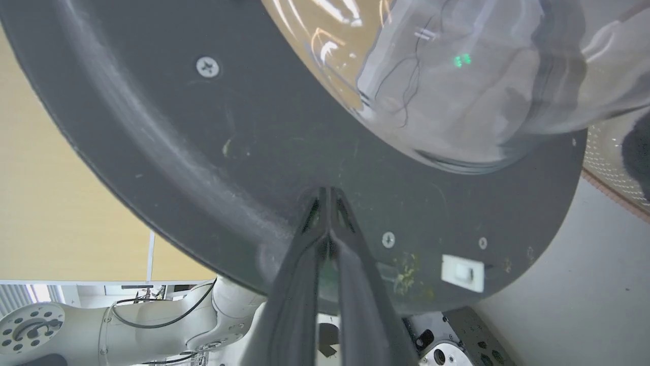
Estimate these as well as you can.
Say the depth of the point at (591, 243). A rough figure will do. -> The point at (591, 243) sits about 41 cm away.
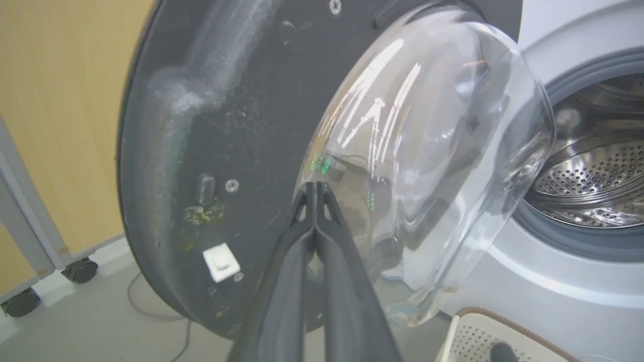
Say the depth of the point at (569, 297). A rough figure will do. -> The point at (569, 297) sits about 43 cm away.
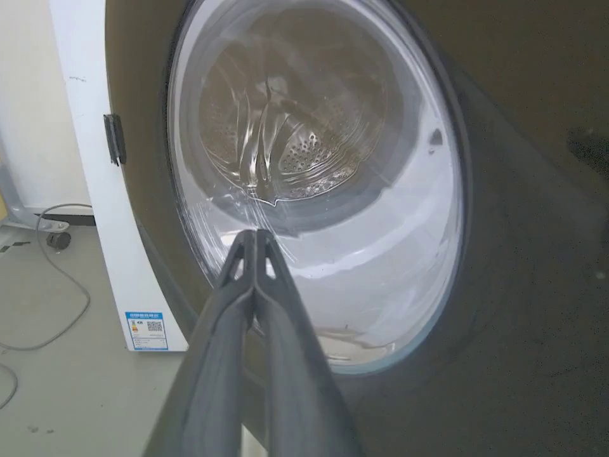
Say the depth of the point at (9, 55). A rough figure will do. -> The point at (9, 55) sits about 69 cm away.
